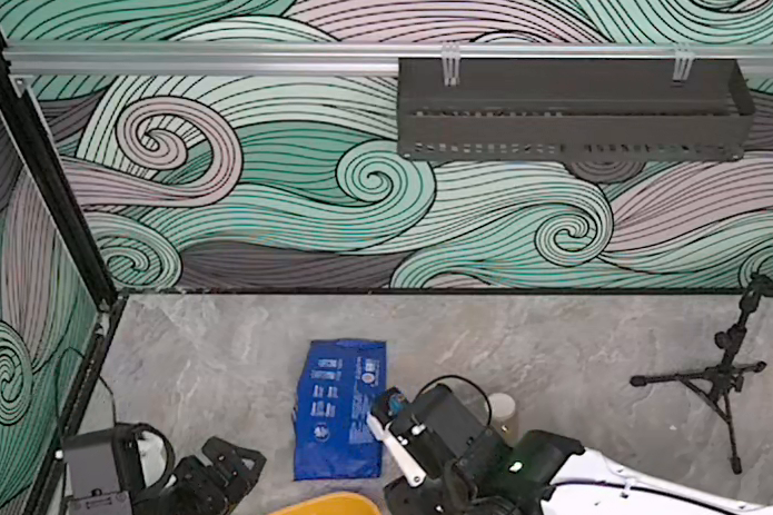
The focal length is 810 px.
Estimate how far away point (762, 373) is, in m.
1.14
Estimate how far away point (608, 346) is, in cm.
116.9
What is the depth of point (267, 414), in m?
1.09
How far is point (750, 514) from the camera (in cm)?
52.8
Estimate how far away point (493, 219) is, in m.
1.18
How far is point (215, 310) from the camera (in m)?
1.22
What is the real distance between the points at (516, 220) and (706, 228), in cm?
28.5
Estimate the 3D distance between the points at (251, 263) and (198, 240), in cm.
8.9
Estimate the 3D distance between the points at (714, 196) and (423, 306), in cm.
45.2
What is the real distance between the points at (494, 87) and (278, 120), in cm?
28.7
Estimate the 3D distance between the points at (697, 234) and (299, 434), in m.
0.65
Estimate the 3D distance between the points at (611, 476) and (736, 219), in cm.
72.3
